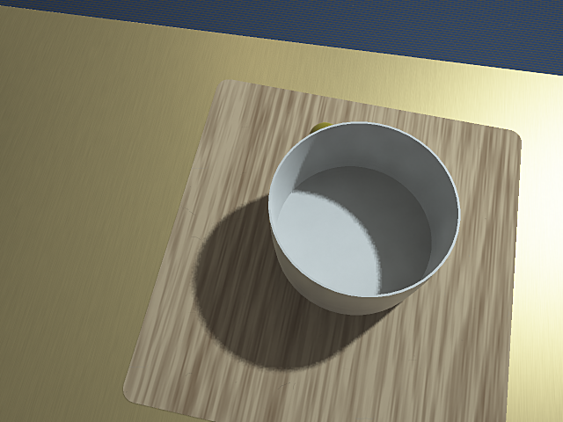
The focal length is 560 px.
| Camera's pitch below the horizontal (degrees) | 67 |
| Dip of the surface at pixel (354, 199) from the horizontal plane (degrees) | 0 |
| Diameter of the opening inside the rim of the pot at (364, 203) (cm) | 19 |
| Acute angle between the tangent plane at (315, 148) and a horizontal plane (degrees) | 88 |
